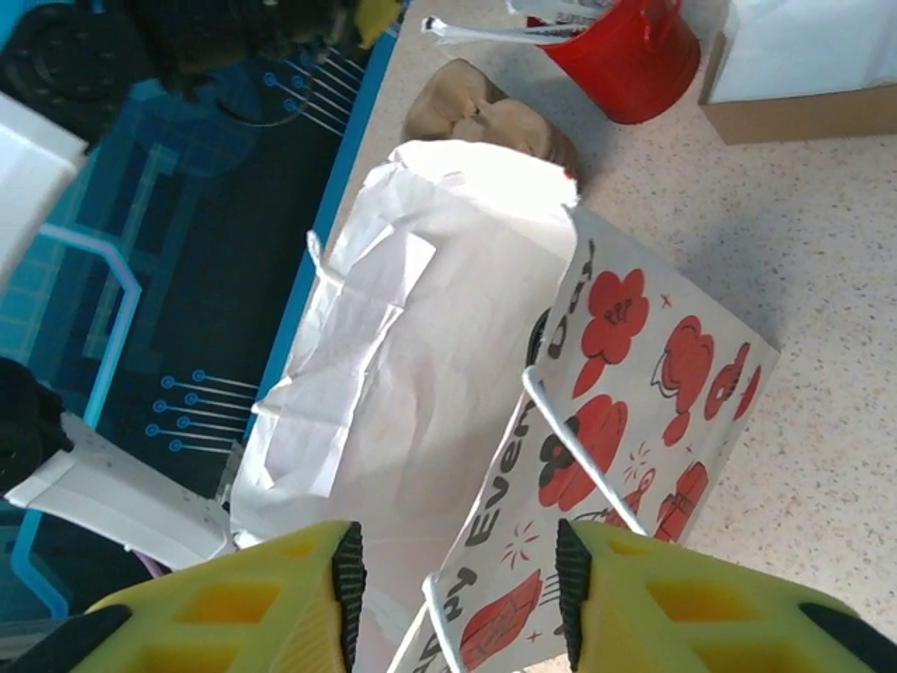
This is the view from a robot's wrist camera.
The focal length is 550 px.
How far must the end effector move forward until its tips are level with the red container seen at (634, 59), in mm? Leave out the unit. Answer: 400
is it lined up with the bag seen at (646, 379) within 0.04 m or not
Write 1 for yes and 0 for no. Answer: 0
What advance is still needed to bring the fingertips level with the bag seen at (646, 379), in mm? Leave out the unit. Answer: 144
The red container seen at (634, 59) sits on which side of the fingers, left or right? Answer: right
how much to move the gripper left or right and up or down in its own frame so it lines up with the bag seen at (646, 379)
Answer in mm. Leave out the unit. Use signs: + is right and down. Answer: [85, 51]
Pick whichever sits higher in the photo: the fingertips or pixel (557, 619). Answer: the fingertips
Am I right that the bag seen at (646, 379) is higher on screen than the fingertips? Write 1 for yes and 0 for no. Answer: 1
